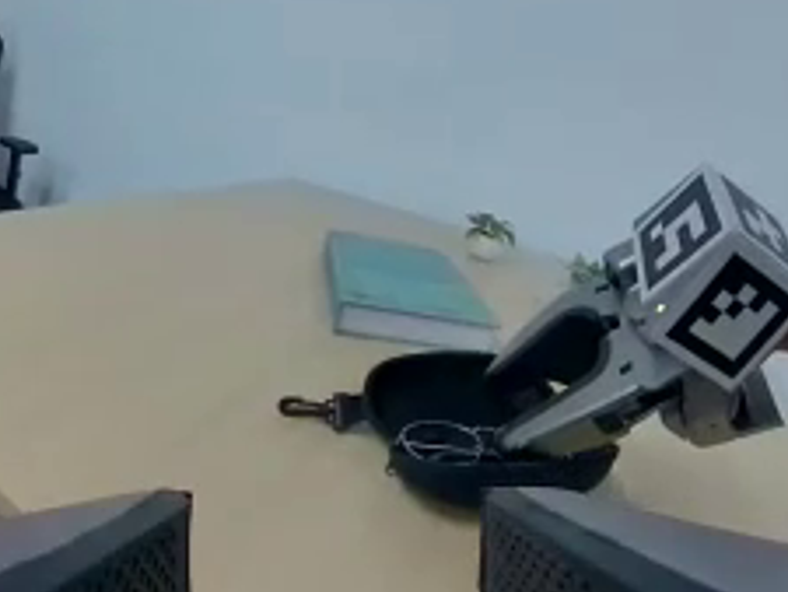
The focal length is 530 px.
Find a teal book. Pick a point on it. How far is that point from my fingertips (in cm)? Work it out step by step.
Where the fingertips would meet: pixel (377, 472), depth ≈ 11.0 cm
Teal book: pixel (404, 292), depth ≈ 55.9 cm
Ahead = object depth - fingertip depth = 55.9 - 11.0 = 44.9 cm
Right of the fingertips ≈ 6.0 cm
Down from the fingertips ≈ 1.4 cm
Total distance = √(ahead² + right² + down²) = √(44.9² + 6.0² + 1.4²) = 45.3 cm
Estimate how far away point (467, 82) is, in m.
1.135
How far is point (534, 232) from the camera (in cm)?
112.0
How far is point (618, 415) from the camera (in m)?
0.262
